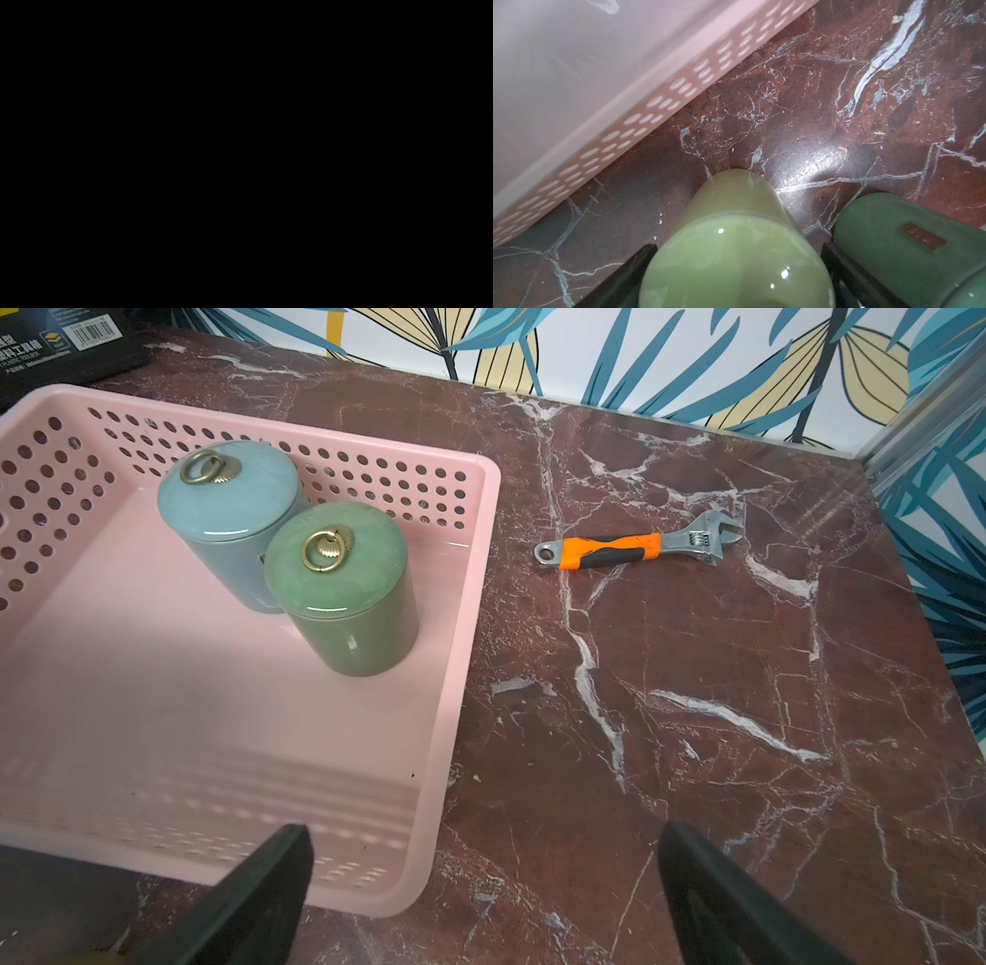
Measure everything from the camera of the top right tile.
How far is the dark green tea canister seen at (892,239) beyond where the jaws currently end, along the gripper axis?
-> 1.2 centimeters
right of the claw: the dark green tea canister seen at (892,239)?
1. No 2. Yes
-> 2.
